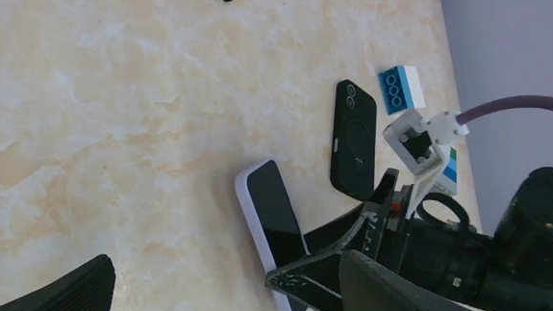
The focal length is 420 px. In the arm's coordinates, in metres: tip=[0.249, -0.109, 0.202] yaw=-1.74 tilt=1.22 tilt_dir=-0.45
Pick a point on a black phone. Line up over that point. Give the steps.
Black phone: pixel (259, 182)
Spot straight below the gripper: (69, 287)
Offset right in the picture: about 0.146 m
Offset up in the picture: about 0.095 m
Picture right, in the arm's axes = (cos(yaw), sin(yaw)) = (cos(-1.74), sin(-1.74)) = (-0.168, -0.986)
Picture up, in the arm's axes = (-sin(yaw), cos(yaw)) = (0.986, -0.168)
Move = offset right * picture right + offset up * picture up = 0.146 * (-0.168, -0.986) + 0.095 * (0.986, -0.168) = (0.069, -0.160) m
Goal = tip + move = (0.249, -0.109) + (0.069, -0.160) = (0.318, -0.269) m
Length of the move = sqrt(0.069^2 + (-0.160)^2) = 0.174 m
Lined up before the move (within 0.02 m)? 0.174 >= 0.02, so no
